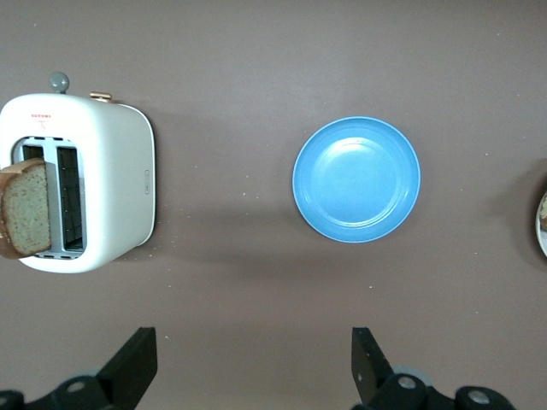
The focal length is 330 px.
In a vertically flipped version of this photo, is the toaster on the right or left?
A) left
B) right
A) left
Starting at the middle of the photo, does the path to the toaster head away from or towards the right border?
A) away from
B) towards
A) away from
